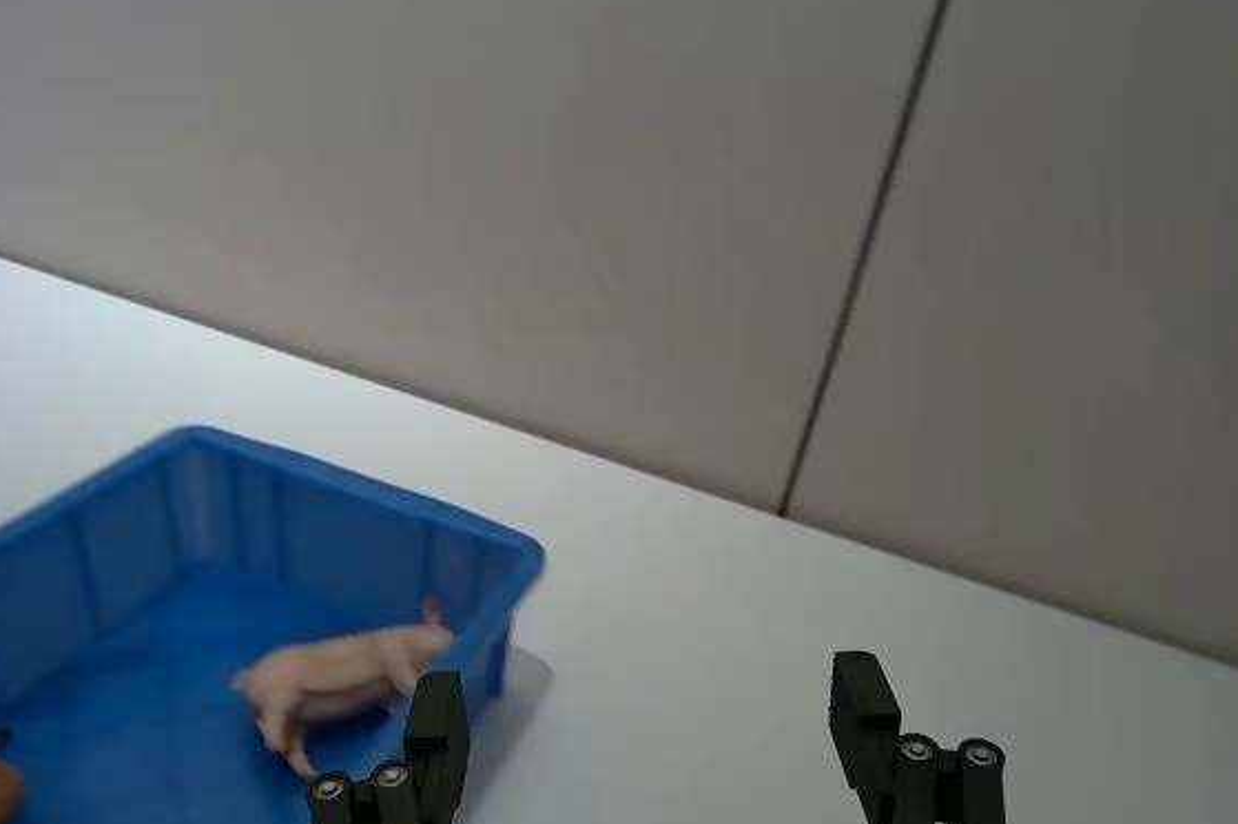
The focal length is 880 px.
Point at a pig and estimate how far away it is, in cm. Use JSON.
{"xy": [342, 674], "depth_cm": 32.9}
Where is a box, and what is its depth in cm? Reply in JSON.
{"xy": [74, 559], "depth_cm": 33.1}
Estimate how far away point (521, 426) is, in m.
0.578
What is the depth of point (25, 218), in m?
0.625
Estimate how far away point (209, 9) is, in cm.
51.3
